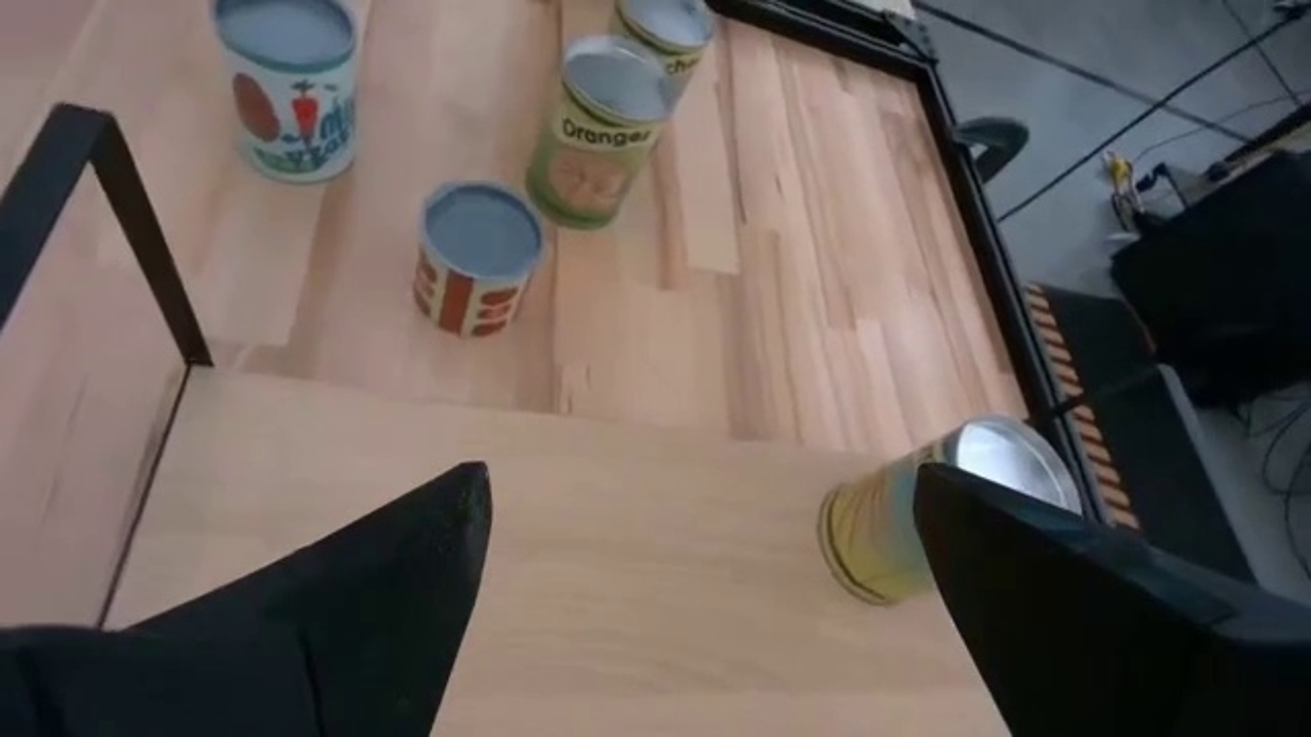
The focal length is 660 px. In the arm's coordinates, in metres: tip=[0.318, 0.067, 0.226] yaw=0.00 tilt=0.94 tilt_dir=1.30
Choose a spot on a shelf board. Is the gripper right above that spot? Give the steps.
Shelf board: at (617, 514)
Where the gripper would land: (507, 650)
Offset right in the picture ~ 0.045 m
Offset up in the picture ~ 0.063 m
Picture right, in the arm's axes = (cos(yaw), sin(yaw)) = (cos(0.00), sin(0.00)) = (1.000, 0.000)
Picture up, in the arm's axes = (-sin(yaw), cos(yaw)) = (0.000, 1.000)
Move = offset right * picture right + offset up * picture up = 0.045 * (1.000, 0.000) + 0.063 * (0.000, 1.000) = (0.045, 0.063) m
New position = tip + move = (0.318, 0.067) + (0.045, 0.063) = (0.363, 0.130) m
Distance to move = sqrt(0.045**2 + 0.063**2) = 0.077 m
Lined up (within 0.02 m)? 0.077 >= 0.02, so no
